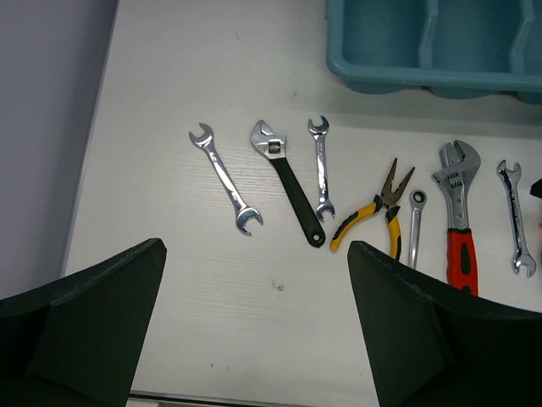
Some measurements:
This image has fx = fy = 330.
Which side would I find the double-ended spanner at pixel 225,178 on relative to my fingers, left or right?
Left!

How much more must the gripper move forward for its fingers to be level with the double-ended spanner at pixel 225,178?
Around 239 millimetres to go.

